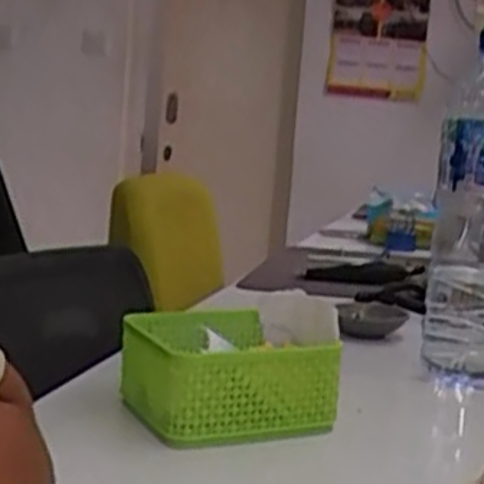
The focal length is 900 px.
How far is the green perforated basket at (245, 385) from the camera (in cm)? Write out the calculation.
Edge pixels: (120, 377), (339, 377)
Actual size ≈ 16.1 cm
Apparent size = 339 - 120 = 219 px
Distance = focal length · actual size / apparent size = 900 · 16.1 / 219 = 66.2 cm
